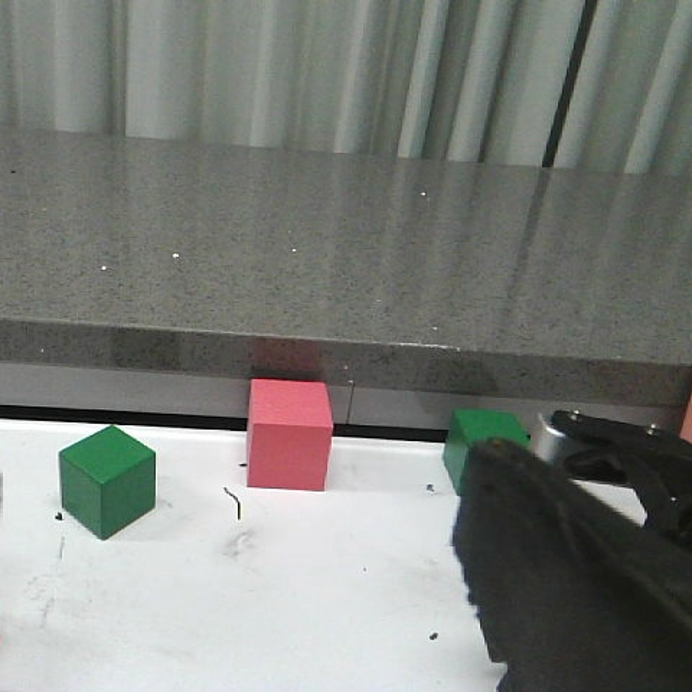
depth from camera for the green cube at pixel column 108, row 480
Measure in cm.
46.2 cm
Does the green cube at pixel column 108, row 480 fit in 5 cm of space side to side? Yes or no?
No
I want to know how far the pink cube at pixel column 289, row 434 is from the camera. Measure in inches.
20.2 in
